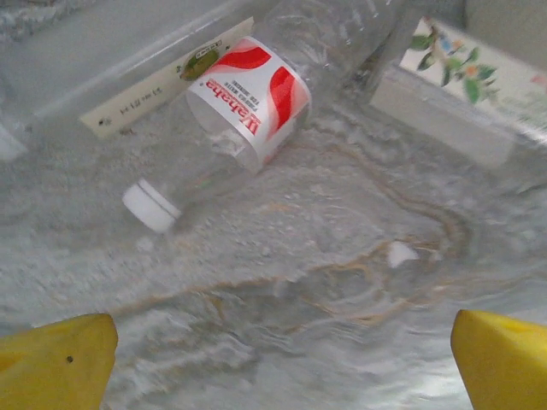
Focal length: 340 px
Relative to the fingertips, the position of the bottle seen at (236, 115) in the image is higher.
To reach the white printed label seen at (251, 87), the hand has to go left.
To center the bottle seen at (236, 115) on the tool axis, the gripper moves 3 centimetres to the left and 4 centimetres up.
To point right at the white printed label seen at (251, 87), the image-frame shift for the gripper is up.
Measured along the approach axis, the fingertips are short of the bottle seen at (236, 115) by 12 centimetres.
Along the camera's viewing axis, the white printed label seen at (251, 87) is 19 centimetres out.
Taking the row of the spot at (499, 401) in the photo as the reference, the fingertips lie above it.
